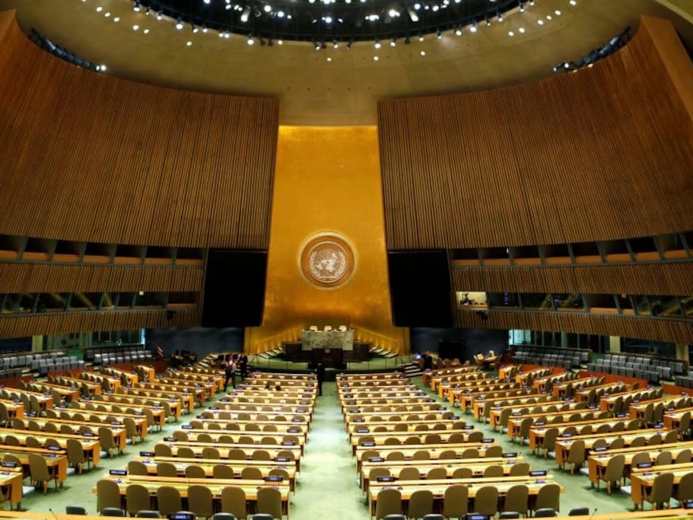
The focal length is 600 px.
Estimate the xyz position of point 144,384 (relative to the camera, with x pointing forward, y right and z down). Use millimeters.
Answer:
(17657, -6019, 3688)

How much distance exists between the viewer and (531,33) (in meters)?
19.2

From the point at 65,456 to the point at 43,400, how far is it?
5.99 metres

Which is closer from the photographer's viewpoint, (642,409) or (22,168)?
(642,409)

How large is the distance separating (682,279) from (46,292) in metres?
20.3

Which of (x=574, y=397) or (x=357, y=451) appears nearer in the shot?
(x=357, y=451)

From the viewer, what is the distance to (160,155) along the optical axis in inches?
856

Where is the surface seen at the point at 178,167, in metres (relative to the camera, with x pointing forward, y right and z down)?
(22.28, -6.30, -3.48)

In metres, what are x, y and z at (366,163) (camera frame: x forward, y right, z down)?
(28.17, 0.92, -4.54)

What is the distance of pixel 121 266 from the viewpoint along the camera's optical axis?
22465mm

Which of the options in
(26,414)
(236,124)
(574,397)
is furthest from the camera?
(236,124)

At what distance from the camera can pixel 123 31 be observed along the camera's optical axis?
740 inches

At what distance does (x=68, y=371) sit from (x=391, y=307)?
12371 millimetres

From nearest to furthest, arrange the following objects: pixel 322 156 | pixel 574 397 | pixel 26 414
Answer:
pixel 26 414
pixel 574 397
pixel 322 156

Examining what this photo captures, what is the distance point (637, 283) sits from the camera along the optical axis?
19043 mm

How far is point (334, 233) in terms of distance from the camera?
28.2 m

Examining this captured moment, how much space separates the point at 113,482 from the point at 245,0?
16.7 meters

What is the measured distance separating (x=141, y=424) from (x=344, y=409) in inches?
187

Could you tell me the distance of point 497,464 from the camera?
8.71m

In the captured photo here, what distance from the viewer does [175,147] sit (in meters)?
22.0

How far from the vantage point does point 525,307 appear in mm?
23748

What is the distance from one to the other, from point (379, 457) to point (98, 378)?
11894 mm

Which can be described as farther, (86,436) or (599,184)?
(599,184)
